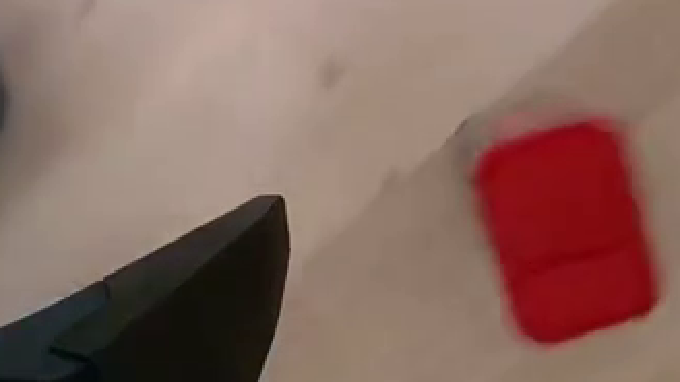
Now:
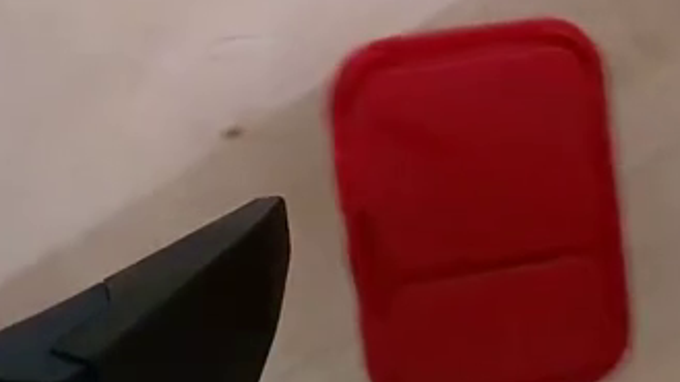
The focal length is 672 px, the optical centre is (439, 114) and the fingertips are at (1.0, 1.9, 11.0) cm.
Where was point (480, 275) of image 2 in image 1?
[569, 265]
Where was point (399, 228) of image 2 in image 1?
[522, 243]
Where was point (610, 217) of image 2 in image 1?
[635, 224]
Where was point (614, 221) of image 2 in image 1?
[637, 226]
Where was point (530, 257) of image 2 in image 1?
[594, 252]
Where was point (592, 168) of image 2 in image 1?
[620, 200]
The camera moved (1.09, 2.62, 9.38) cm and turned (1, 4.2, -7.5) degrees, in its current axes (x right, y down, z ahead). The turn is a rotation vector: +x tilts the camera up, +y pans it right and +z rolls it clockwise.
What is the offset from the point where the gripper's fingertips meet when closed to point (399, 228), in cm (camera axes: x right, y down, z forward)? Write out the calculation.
In image 1: (522, 243)
Lens distortion: small
With the camera's turn undone = (522, 243) rotated by (-1, -4.2, 7.5) degrees = (454, 261)
Shift in x = 454 - 399 = 55 px
Pixels from centre = 454 - 439 = 15 px
Depth = (focal length × move right - pixels from centre × move ahead) / shift = (672 × 1.09 - 15 × 9.38) / 55 = (732.48 - 140.7) / 55 = 591.78 / 55 = 10.8 cm
Right of the camera = (x - centre x) × depth / focal length = (399 - 439) × 10.8 / 672 = -0.6 cm
Down from the camera = (y - centre y) × depth / focal length = (228 - 114) × 10.8 / 672 = 1.8 cm
Offset = (right, down, depth) - fingertips = (-0.6, 1.8, 10.8) - (1.0, 1.9, 11.0) = (-1.6, -0.1, -0.2) cm
If I closed now, would that point be between the fingertips? yes
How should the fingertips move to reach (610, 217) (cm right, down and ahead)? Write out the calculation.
In image 1: (635, 224)
Lens distortion: small
With the camera's turn undone = (635, 224) rotated by (-1, -4.2, 7.5) degrees = (567, 255)
Shift in x = 567 - 610 = -43 px
Pixels from centre = 567 - 439 = 128 px
Depth = (focal length × move right - pixels from centre × move ahead) / shift = (672 × 1.09 - 128 × 9.38) / (-43) = (732.48 - 1200.64) / (-43) = -468.16 / (-43) = 10.9 cm
Right of the camera = (x - centre x) × depth / focal length = (610 - 439) × 10.9 / 672 = 2.8 cm
Down from the camera = (y - centre y) × depth / focal length = (217 - 114) × 10.9 / 672 = 1.7 cm
Offset = (right, down, depth) - fingertips = (2.8, 1.7, 10.9) - (1.0, 1.9, 11.0) = (1.8, -0.2, -0.1) cm
If I closed now, would that point be between the fingertips? yes
